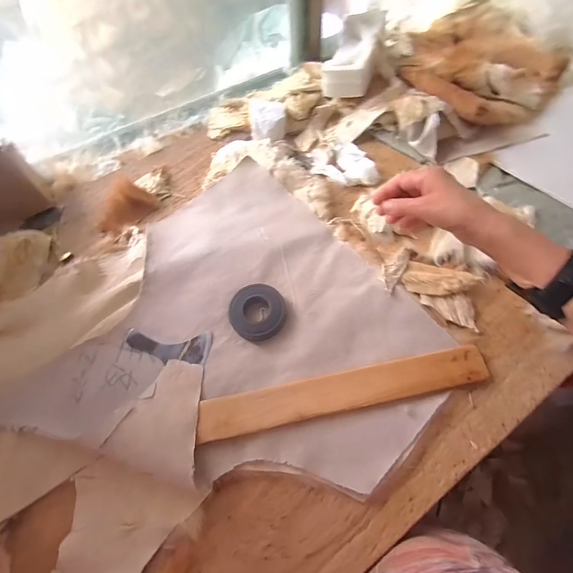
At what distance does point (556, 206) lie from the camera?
0.556 m

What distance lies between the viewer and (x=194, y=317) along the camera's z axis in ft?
1.659

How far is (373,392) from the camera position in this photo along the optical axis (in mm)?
443

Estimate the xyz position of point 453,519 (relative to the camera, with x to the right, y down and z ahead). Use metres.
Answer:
(0.552, 0.769, 1.069)

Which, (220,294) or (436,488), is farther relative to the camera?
(220,294)

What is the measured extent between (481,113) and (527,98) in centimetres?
15.5

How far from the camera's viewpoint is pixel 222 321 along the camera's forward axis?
1.667 feet

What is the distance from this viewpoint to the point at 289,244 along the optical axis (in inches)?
22.04

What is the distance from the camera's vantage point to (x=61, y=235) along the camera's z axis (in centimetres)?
59.3

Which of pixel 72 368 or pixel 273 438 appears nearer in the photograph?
pixel 273 438

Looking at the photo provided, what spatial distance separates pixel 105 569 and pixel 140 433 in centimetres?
14.3

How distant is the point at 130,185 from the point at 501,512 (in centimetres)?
145.0

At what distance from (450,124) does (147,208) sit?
1.969 ft

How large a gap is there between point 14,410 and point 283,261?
433 mm

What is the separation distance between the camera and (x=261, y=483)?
417 millimetres

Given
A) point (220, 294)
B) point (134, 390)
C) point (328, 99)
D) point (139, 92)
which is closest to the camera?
point (134, 390)

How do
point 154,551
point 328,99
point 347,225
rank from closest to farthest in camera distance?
1. point 154,551
2. point 347,225
3. point 328,99

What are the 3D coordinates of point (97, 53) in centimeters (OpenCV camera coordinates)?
(-86.9, -107.6, 145.8)

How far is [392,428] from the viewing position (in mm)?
430

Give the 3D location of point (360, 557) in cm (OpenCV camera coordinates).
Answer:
(8.7, 31.9, 38.4)

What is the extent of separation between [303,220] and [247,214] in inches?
4.08

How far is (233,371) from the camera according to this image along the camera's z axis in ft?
1.565

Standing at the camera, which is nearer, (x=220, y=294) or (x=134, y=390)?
(x=134, y=390)
